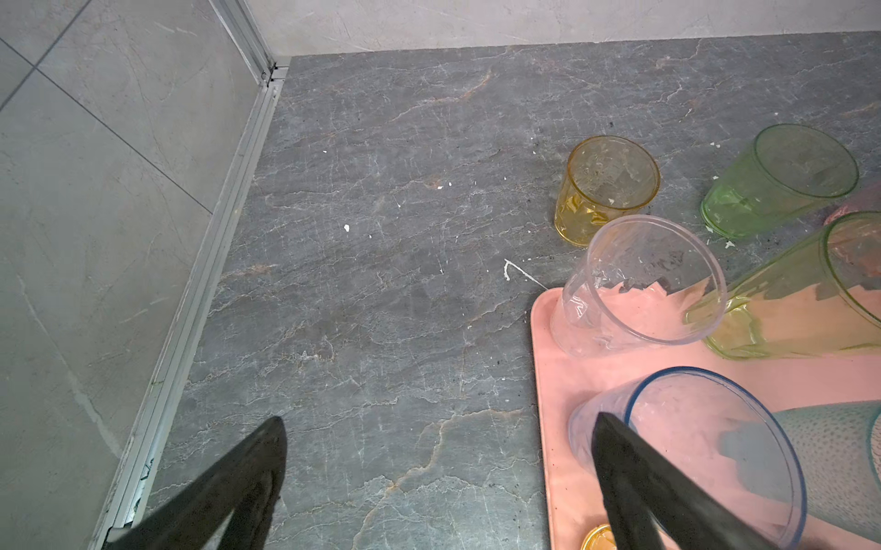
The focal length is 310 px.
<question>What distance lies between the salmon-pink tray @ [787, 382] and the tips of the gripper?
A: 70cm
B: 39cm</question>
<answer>B</answer>
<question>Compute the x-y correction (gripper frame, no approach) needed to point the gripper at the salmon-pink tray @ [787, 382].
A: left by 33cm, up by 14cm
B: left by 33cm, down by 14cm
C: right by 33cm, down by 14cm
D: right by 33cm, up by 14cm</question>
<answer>C</answer>
